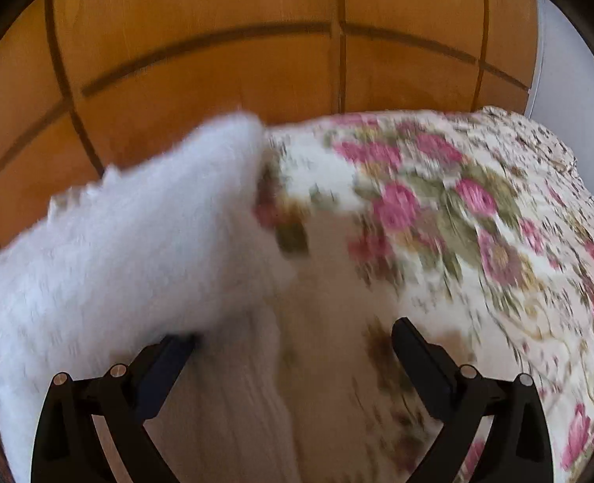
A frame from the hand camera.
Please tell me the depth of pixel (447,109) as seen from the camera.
39.6 centimetres or so.
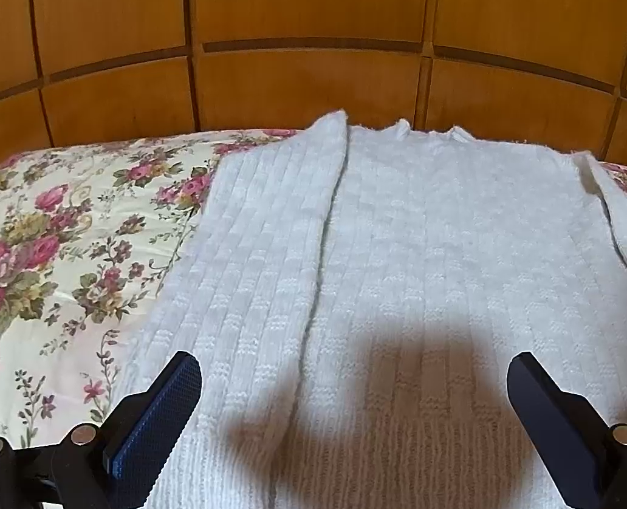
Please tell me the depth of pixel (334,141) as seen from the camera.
43.6 centimetres or so.
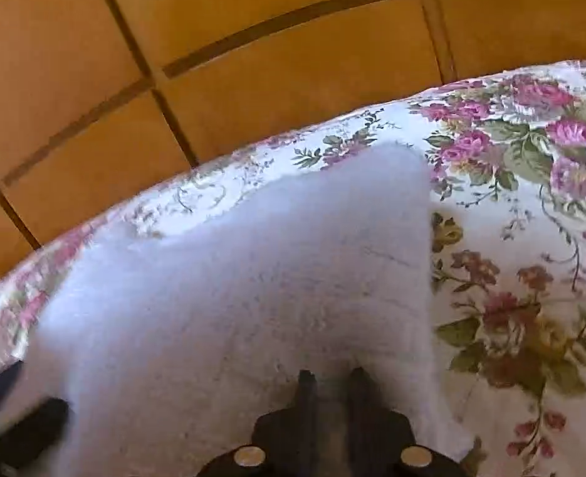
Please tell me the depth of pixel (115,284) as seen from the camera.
19.2 centimetres or so.
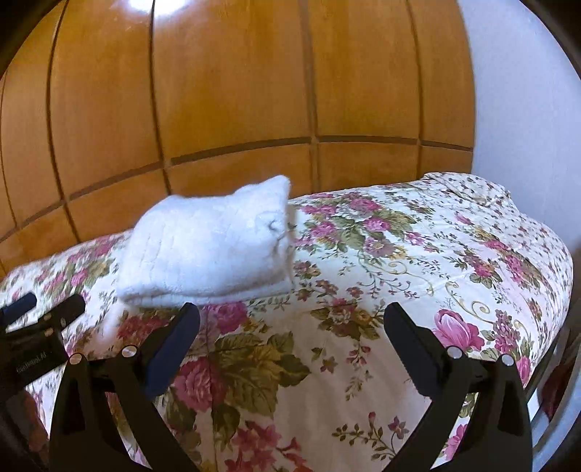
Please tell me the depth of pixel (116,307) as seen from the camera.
23.4 centimetres or so.
